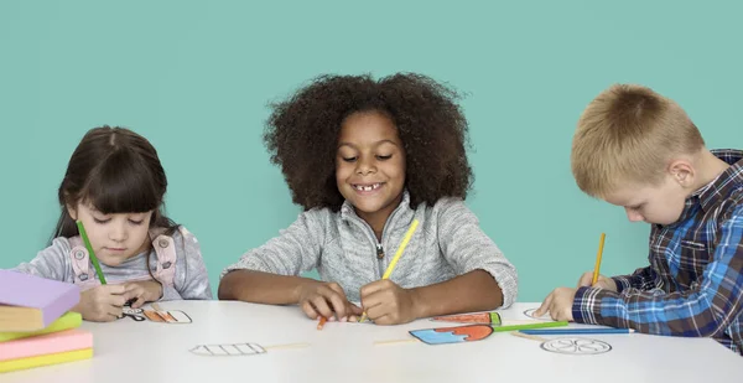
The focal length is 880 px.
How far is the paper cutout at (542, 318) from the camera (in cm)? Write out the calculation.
Edge pixels: (524, 310), (554, 321)
Physical span parallel to the image plane: about 4.6 cm
Span in the image = sqrt((554 - 524)^2 + (321 - 310)^2) = 32 px
Depth = focal length * physical span / span in the image = 880 * 4.6 / 32 = 126.5 cm
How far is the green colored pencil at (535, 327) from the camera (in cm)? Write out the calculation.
Edge pixels: (493, 329), (568, 323)
Physical span parallel to the image plane: about 9.9 cm
Span in the image = sqrt((568 - 493)^2 + (329 - 323)^2) = 75 px
Depth = focal length * physical span / span in the image = 880 * 9.9 / 75 = 116.2 cm
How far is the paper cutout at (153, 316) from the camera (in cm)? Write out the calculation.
Edge pixels: (122, 313), (191, 318)
Physical span parallel to the image plane: about 9.9 cm
Span in the image = sqrt((191 - 122)^2 + (318 - 313)^2) = 69 px
Depth = focal length * physical span / span in the image = 880 * 9.9 / 69 = 126.3 cm
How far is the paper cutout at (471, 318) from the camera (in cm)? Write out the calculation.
Edge pixels: (433, 318), (501, 318)
Physical span parallel to the image plane: about 9.5 cm
Span in the image = 501 - 433 = 68 px
Depth = focal length * physical span / span in the image = 880 * 9.5 / 68 = 122.9 cm
